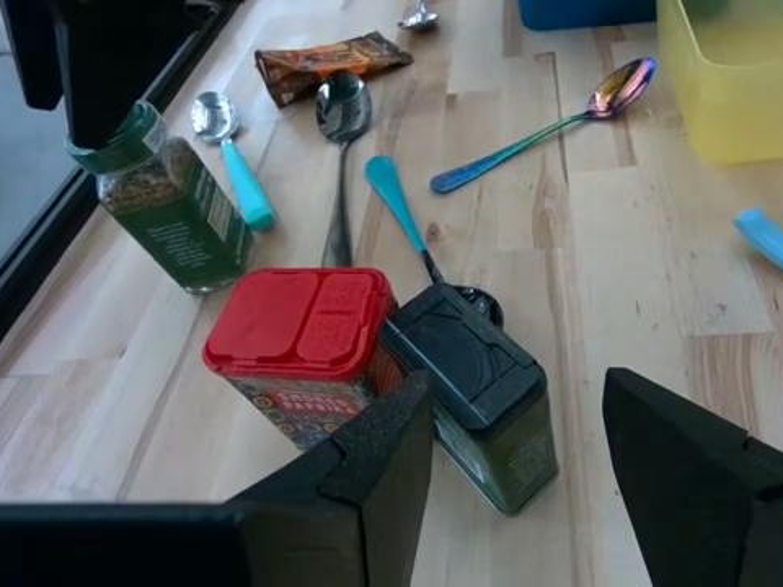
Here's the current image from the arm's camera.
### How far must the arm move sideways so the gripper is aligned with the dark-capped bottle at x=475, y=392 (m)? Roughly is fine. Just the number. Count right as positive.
-0.01

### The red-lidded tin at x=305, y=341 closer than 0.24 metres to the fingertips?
yes

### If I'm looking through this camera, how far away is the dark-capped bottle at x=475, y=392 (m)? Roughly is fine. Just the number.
0.16

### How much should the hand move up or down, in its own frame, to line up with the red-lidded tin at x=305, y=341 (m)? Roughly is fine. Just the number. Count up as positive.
-0.02

